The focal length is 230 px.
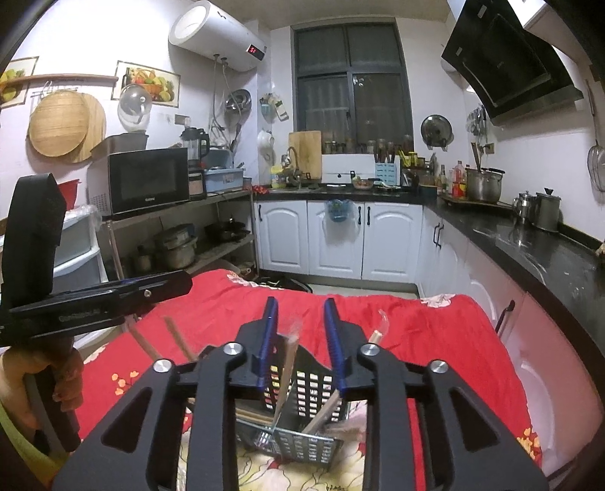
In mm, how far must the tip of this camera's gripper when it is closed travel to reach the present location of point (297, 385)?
155

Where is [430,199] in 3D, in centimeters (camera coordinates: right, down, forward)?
(85.4, -32.2, 133.6)

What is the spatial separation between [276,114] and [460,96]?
1823 mm

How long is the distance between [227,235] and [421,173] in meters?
1.652

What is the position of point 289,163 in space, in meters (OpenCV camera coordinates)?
(-0.094, -0.688, 1.800)

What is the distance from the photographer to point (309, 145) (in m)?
2.034

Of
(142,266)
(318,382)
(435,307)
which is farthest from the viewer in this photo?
(142,266)

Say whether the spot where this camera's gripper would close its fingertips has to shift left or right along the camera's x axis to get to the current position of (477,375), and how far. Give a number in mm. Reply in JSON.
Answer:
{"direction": "right", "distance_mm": 294}

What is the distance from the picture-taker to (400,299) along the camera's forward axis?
52.9 cm

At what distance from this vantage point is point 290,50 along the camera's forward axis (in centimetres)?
178.5

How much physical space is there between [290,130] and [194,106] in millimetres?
971

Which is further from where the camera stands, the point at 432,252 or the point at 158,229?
the point at 158,229

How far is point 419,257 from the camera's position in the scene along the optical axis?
1.501 metres

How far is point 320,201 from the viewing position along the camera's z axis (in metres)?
1.624

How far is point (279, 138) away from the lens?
6.925ft

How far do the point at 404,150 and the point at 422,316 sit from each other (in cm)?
181.4

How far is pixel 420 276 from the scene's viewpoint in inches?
56.71

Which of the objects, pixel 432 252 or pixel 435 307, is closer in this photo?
pixel 435 307

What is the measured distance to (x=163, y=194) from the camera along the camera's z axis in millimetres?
894

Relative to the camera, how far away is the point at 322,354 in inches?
15.10

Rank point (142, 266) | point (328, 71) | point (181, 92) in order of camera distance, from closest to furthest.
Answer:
point (142, 266) < point (181, 92) < point (328, 71)

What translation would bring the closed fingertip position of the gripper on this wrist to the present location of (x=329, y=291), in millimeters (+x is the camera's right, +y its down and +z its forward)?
(222, 295, 1624)

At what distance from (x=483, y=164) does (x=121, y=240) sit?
2.536 meters

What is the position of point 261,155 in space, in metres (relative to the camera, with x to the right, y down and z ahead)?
(-0.360, -0.859, 2.016)

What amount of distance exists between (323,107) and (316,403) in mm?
2464

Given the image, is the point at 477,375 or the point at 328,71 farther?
the point at 328,71

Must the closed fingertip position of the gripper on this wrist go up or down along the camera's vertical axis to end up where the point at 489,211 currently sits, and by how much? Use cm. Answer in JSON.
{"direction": "up", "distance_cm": 21.9}
